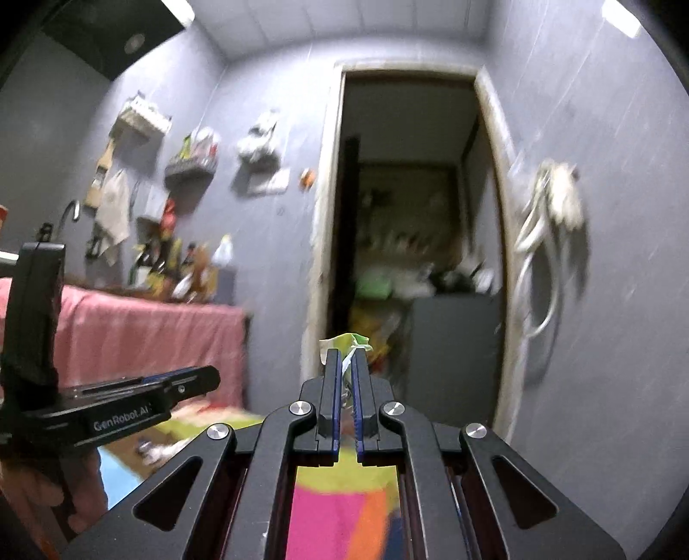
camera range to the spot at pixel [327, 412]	7.3cm.
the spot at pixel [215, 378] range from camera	16.5cm.
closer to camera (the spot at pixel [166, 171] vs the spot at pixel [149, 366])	The spot at pixel [149, 366].
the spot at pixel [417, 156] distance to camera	201.8cm.
